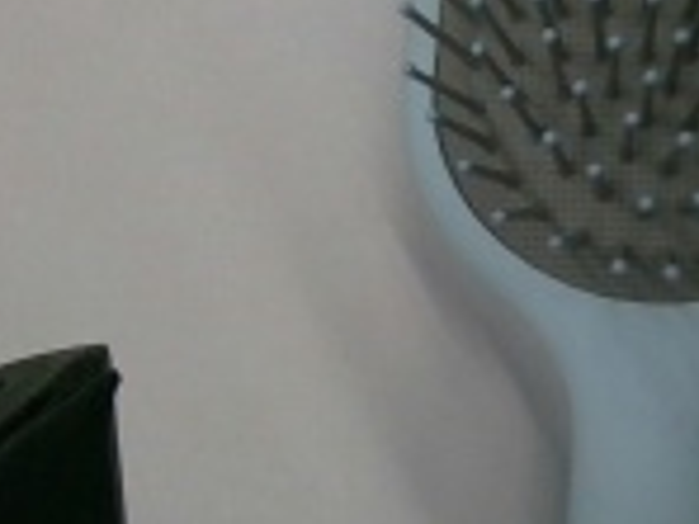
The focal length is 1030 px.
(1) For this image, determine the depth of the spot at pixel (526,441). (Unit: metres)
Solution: About 0.144 metres
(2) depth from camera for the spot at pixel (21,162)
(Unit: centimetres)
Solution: About 17.2 centimetres
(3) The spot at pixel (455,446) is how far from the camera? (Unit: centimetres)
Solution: About 14.6 centimetres
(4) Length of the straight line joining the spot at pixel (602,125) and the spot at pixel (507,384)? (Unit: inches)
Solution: About 1.6 inches
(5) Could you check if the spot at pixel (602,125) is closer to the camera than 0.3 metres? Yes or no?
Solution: Yes
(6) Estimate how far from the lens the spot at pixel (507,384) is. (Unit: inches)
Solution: About 5.8 inches
